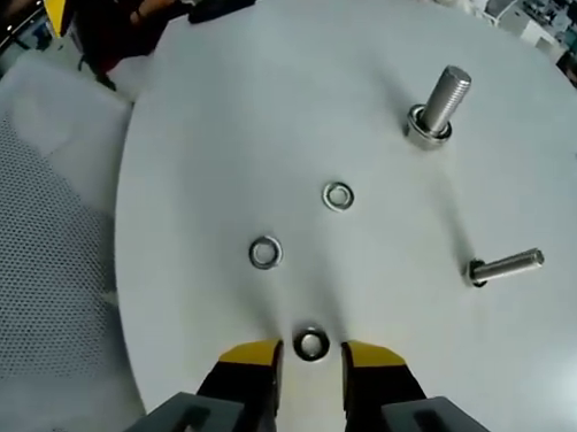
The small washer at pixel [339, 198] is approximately 2 centimeters in width.
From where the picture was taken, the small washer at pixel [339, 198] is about 14 centimeters away.
